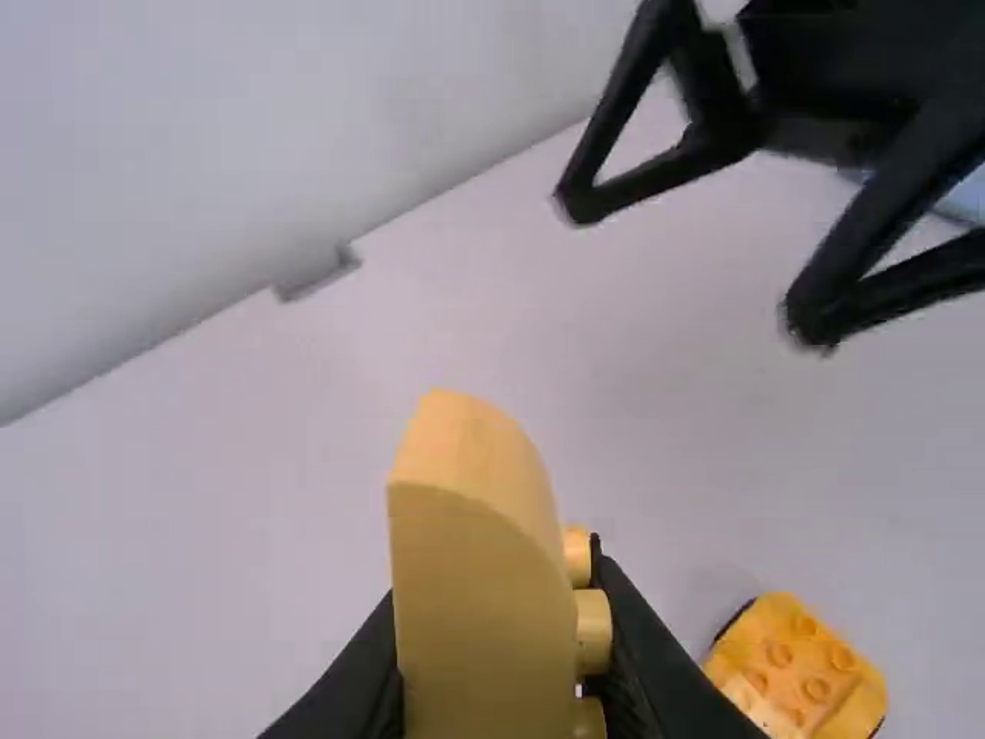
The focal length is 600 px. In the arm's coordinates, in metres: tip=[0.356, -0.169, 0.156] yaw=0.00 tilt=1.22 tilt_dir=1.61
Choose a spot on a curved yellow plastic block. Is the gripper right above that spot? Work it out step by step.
Curved yellow plastic block: pixel (484, 596)
Spot straight below the gripper: (508, 593)
Error right in the image: about 0.001 m
Error up in the image: about -0.015 m
Image right, in the arm's axes = (cos(yaw), sin(yaw)) = (cos(0.00), sin(0.00)) = (1.000, 0.000)
Image up, in the arm's axes = (-sin(yaw), cos(yaw)) = (0.000, 1.000)
Move = error right * image right + error up * image up = 0.001 * (1.000, 0.000) + (-0.015) * (0.000, 1.000) = (0.001, -0.015) m
Goal = tip + move = (0.356, -0.169) + (0.001, -0.015) = (0.357, -0.184) m
Distance to move = sqrt(0.001^2 + (-0.015)^2) = 0.015 m
Lined up (within 0.02 m)? 0.015 < 0.02, so yes
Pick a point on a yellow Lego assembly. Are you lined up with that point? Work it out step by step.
Yellow Lego assembly: pixel (781, 665)
Spot straight below the gripper: (508, 593)
Error right in the image: about 0.087 m
Error up in the image: about 0.037 m (measured in the arm's xy plane; from this camera angle, the point appears below the landing spot)
Image right, in the arm's axes = (cos(yaw), sin(yaw)) = (cos(0.00), sin(0.00)) = (1.000, 0.000)
Image up, in the arm's axes = (-sin(yaw), cos(yaw)) = (0.000, 1.000)
Move = error right * image right + error up * image up = 0.087 * (1.000, 0.000) + 0.037 * (0.000, 1.000) = (0.087, 0.037) m
Goal = tip + move = (0.356, -0.169) + (0.087, 0.037) = (0.443, -0.132) m
Distance to move = sqrt(0.087^2 + 0.037^2) = 0.095 m
Lined up (within 0.02 m)? 0.095 >= 0.02, so no
